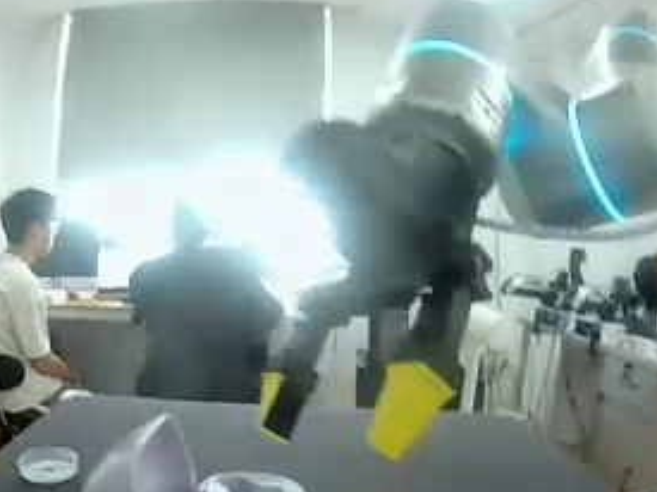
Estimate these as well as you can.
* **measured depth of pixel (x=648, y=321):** 1.89 m
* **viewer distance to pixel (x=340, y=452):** 0.52 m
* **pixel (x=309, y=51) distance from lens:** 2.82 m
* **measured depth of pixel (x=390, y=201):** 0.26 m
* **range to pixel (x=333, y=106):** 2.83 m
